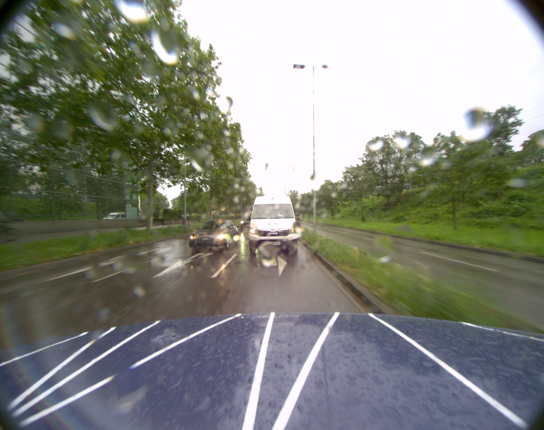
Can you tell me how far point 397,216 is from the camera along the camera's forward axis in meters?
25.3

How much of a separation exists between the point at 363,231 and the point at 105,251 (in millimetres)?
20644

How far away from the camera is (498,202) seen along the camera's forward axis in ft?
55.8

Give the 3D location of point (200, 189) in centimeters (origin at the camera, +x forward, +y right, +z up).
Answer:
(2614, -986, 377)

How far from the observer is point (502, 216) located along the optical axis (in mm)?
15127

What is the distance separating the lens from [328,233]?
710 inches

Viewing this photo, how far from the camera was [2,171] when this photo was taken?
16.2 metres

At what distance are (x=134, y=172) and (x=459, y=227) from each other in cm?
2636

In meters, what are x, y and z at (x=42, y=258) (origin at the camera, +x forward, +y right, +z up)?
(7.23, -8.72, -1.55)

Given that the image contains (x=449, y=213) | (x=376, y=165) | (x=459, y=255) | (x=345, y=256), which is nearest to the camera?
(x=345, y=256)

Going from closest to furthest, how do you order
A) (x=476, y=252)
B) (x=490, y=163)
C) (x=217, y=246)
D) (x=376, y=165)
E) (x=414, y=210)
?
(x=217, y=246) → (x=476, y=252) → (x=490, y=163) → (x=414, y=210) → (x=376, y=165)

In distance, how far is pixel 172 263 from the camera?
7128 mm

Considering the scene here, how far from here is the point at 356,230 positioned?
72.1ft

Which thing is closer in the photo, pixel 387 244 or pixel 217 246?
pixel 217 246

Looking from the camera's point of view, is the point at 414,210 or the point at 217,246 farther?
the point at 414,210

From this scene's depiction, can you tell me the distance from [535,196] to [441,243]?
41.6ft

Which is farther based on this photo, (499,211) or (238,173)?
(238,173)

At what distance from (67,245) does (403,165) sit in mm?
36268

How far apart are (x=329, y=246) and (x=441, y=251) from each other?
21.3 ft

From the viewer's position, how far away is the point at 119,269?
20.9 ft

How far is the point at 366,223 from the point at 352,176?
7453 millimetres

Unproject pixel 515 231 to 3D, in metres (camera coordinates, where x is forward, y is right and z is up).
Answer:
(12.34, 15.67, -0.93)

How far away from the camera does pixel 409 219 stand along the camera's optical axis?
2350cm
